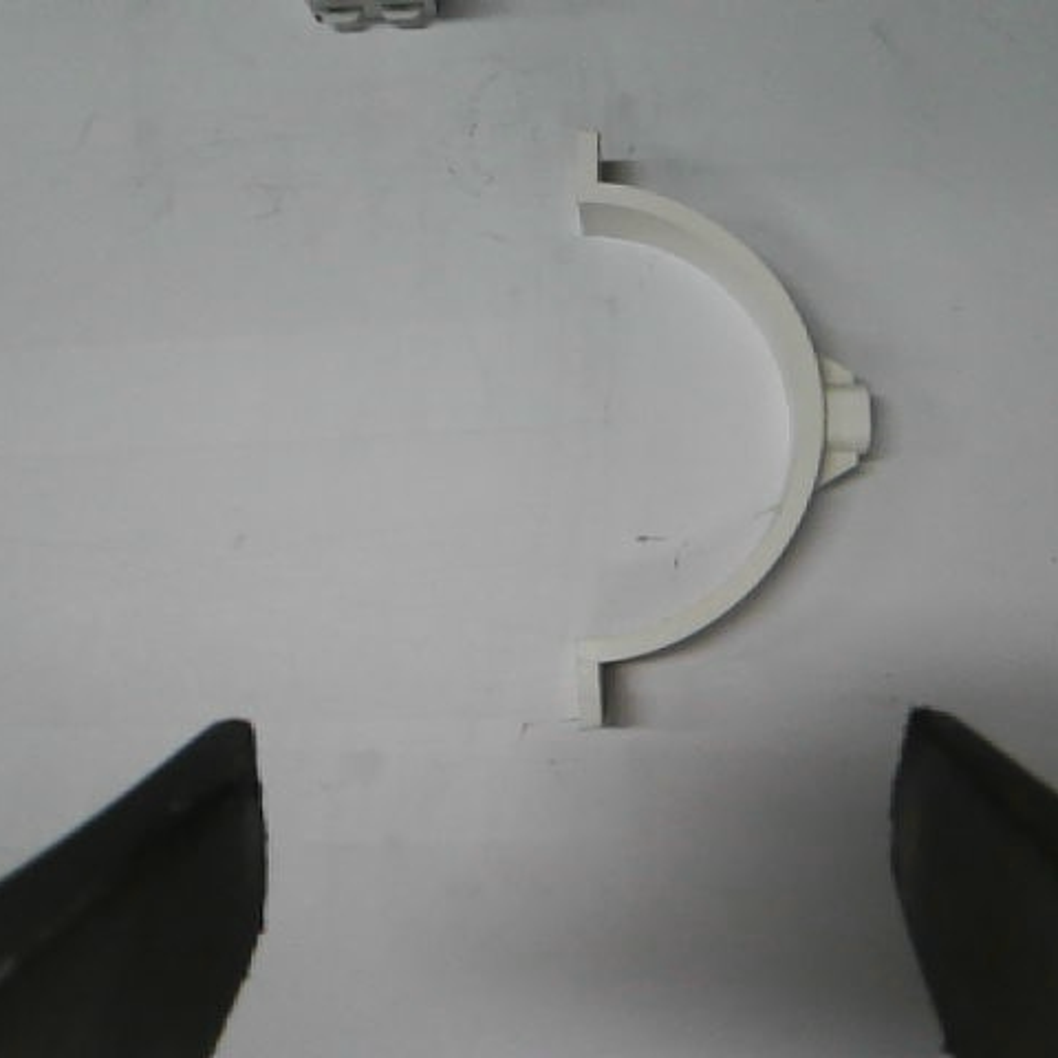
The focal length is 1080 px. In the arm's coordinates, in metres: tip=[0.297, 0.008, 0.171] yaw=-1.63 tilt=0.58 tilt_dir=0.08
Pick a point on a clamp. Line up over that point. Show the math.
Clamp: at (805, 397)
Going straight down, the gripper lands at: (661, 763)
Offset right in the picture ≈ 0.040 m
Offset up in the picture ≈ 0.091 m
Picture right, in the arm's axes = (cos(yaw), sin(yaw)) = (cos(-1.63), sin(-1.63)) = (-0.059, -0.998)
Picture up, in the arm's axes = (-sin(yaw), cos(yaw)) = (0.998, -0.059)
Move = offset right × picture right + offset up × picture up = 0.040 × (-0.059, -0.998) + 0.091 × (0.998, -0.059) = (0.088, -0.045) m
New position = tip + move = (0.297, 0.008) + (0.088, -0.045) = (0.385, -0.037) m
Length of the move = √(0.088² + (-0.045)²) = 0.099 m
Lined up before moving (within 0.02 m)? 0.099 ≥ 0.02, so no
